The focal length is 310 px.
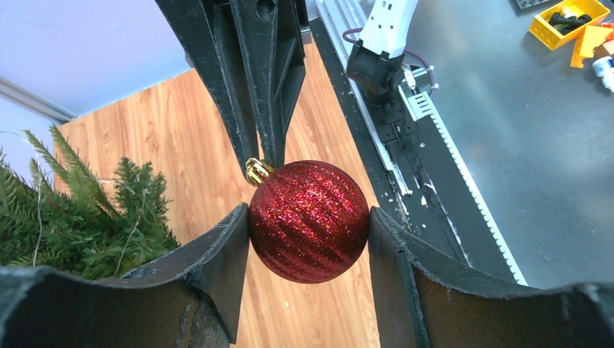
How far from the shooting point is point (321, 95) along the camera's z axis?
0.662 metres

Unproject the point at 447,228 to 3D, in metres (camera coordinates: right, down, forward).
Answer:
(0.229, 0.088, 0.528)

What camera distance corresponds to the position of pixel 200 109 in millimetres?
720

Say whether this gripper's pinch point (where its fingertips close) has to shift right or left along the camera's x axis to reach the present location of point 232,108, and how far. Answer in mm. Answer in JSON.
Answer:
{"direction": "left", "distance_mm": 37}

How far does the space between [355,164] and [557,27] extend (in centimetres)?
44.9

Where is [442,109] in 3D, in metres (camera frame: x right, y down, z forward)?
(0.247, -0.127, 0.592)

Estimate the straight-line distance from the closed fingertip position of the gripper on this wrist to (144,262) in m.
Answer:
0.254

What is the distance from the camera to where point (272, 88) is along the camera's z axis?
0.489 ft

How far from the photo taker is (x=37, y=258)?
26.7 centimetres

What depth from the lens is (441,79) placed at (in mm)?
612

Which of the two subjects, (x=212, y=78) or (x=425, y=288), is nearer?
(x=425, y=288)

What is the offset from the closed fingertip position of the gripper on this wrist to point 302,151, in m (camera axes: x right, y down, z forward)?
(-0.020, -0.069, 0.482)

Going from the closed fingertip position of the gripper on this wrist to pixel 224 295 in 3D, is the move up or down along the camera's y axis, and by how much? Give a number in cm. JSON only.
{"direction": "down", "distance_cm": 1.9}

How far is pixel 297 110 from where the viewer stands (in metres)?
0.663

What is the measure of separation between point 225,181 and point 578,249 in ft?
2.043

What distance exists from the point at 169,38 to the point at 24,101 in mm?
379

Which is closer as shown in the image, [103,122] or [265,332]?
[265,332]

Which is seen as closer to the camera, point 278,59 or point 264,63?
point 264,63

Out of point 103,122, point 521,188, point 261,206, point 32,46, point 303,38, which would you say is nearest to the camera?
point 261,206

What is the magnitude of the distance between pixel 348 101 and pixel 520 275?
436 millimetres

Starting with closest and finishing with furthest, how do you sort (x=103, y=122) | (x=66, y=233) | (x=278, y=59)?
(x=278, y=59) → (x=66, y=233) → (x=103, y=122)

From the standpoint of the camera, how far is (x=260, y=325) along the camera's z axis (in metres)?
0.547

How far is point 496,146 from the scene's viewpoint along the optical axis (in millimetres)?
550

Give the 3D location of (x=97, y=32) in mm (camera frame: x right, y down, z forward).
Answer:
(-460, -307, 661)

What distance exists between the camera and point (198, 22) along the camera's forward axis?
13.7 cm

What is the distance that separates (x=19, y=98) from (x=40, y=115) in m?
0.059

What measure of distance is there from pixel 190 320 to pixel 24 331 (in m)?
0.039
